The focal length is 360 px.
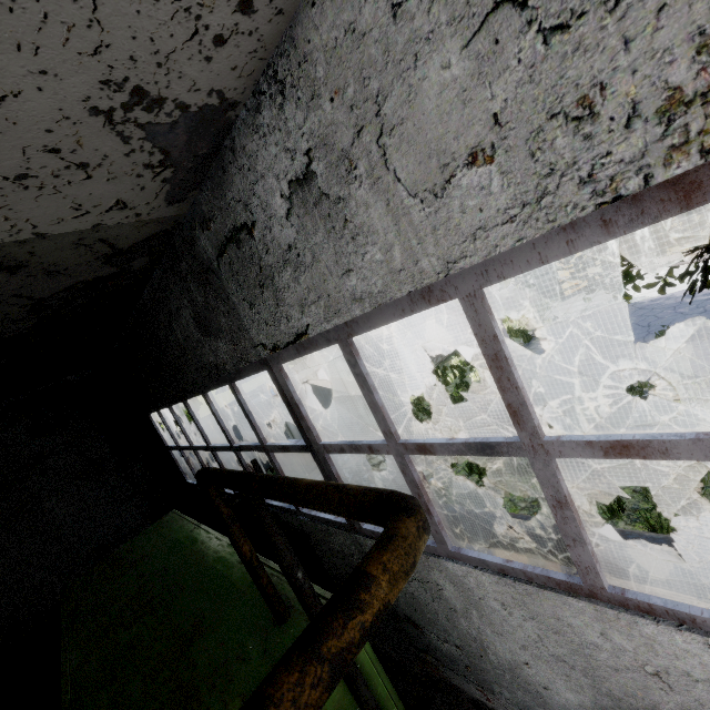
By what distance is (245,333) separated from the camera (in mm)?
4180

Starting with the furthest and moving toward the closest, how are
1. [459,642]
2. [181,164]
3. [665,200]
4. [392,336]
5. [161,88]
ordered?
[392,336], [459,642], [181,164], [161,88], [665,200]

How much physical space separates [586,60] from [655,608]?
120 inches

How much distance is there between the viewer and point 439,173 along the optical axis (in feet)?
6.40

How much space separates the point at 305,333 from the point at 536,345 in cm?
1551

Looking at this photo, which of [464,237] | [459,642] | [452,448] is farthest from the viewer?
[459,642]

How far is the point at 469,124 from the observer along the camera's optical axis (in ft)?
5.77

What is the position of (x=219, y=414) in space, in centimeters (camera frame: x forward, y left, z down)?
(628, 240, 105)

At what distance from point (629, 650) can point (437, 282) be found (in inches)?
112

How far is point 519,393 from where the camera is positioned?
7.32ft

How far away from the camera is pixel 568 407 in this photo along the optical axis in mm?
9609

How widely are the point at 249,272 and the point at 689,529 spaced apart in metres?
7.34

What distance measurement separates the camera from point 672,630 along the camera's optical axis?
2.17 metres

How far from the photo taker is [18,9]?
1.48m

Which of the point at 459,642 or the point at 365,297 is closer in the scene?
the point at 365,297

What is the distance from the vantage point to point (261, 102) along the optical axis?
2574 mm

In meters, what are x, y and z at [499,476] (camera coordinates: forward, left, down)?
(8.30, -3.39, 2.84)

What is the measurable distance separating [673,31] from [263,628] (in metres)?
4.45

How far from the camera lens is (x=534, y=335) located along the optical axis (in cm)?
1747

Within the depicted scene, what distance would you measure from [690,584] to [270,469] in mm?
14866

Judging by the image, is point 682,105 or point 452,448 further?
point 452,448

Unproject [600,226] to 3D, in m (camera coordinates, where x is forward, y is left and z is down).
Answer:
(1.62, -1.12, -0.58)

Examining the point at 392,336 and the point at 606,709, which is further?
the point at 392,336
